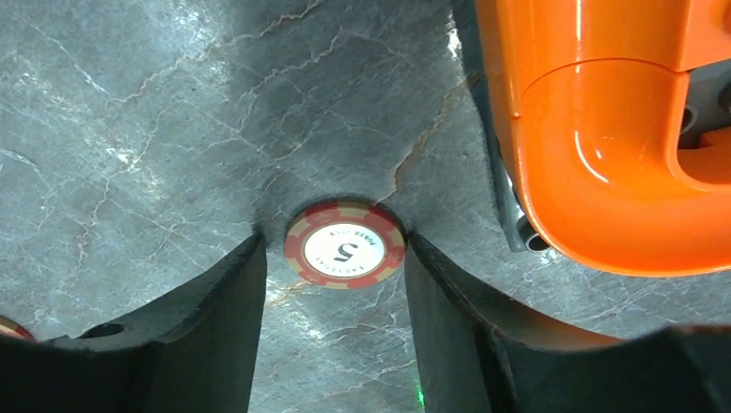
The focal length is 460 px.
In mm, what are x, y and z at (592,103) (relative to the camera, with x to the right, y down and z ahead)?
(47, -22, 96)

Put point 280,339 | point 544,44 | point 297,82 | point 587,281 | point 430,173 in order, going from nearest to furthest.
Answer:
point 544,44 < point 297,82 < point 430,173 < point 587,281 < point 280,339

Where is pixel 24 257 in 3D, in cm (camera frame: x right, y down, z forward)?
(-11.9, 1.8, 15.1)

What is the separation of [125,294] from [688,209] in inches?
7.11

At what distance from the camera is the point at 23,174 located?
5.00 inches

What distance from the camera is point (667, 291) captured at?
0.581ft

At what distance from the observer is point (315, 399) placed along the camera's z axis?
229mm

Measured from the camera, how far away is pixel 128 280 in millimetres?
161

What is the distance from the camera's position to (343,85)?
0.113 meters

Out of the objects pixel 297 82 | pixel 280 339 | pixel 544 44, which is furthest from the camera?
pixel 280 339

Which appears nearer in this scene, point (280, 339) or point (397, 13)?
point (397, 13)

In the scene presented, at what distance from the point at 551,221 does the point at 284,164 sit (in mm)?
71

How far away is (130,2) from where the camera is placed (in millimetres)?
96

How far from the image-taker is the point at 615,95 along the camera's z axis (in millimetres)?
94

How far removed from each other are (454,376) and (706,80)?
0.088 meters

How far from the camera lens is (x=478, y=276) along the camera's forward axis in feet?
0.546

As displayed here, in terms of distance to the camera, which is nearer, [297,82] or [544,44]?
[544,44]

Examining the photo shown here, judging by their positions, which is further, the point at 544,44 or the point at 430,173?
the point at 430,173

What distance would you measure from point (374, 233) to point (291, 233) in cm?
2.6

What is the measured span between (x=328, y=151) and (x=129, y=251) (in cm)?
8.0

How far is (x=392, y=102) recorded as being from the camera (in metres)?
0.117

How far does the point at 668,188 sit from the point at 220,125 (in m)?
0.109

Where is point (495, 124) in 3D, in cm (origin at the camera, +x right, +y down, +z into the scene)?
(3.0, -1.9, 10.6)
